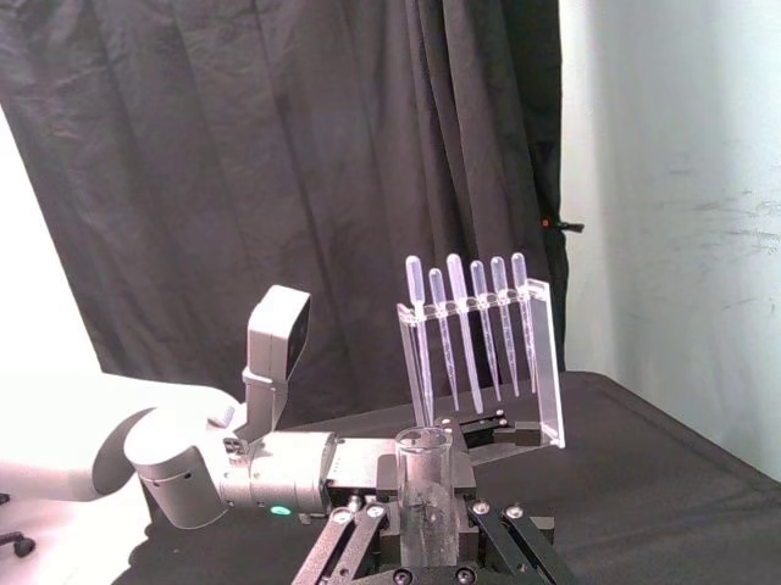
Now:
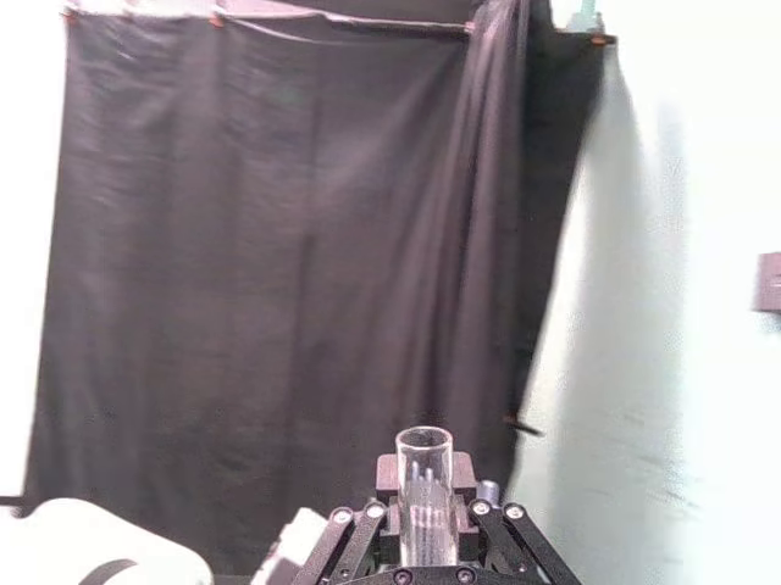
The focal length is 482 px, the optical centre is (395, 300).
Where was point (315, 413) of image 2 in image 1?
[351, 277]
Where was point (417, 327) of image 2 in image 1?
[423, 153]
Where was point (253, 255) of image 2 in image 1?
[232, 138]
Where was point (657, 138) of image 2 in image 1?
out of view
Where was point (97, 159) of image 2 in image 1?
[38, 90]
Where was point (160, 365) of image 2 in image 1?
[190, 278]
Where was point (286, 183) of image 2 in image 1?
[235, 45]
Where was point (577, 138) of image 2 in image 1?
out of view
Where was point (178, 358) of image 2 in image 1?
[204, 266]
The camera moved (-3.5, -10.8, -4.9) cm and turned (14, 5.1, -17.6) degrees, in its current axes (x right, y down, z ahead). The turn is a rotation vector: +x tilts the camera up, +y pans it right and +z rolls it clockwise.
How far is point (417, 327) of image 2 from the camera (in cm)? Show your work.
Same point in image 1: (423, 153)
Lens distortion: small
With the camera's turn undone = (423, 153) rotated by (-14, -5.1, 17.6) degrees = (404, 282)
Shift in y = 282 − 327 = -45 px
Pixels from centre = 282 − 300 = -18 px
Depth = (focal length × move down − pixels from centre × move ahead) / shift = (482 × (-10.8) − (-18) × (-4.9)) / (-45) = (-5205.6 − 88.2) / (-45) = -5293.8 / (-45) = 117.6 cm
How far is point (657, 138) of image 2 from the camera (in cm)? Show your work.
Same point in image 1: out of view, so can't triangulate
Estimated depth ≈ 96.5 cm
